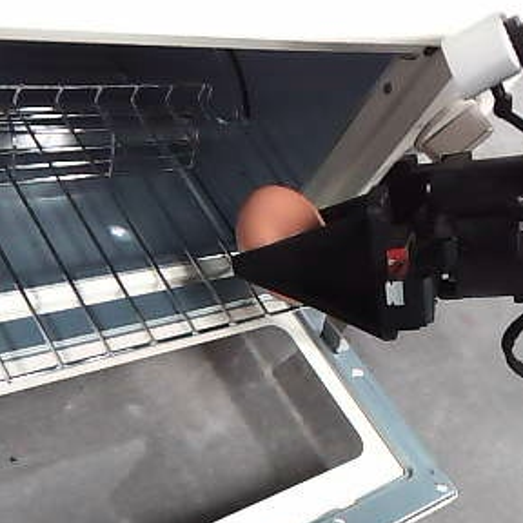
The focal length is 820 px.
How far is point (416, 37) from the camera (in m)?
0.34
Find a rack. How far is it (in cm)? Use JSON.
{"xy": [22, 231], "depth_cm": 43.3}
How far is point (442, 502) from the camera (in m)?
0.43
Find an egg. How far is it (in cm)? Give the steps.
Pixel: (276, 213)
Edges: (236, 225), (308, 200)
Size in the image = sqrt((308 - 236)**2 + (225 - 200)**2) = 76 px
Actual size ~ 3.7 cm
Depth = focal length * actual size / size in the image = 820 * 3.7 / 76 = 39.9 cm
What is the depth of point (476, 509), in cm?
50.3
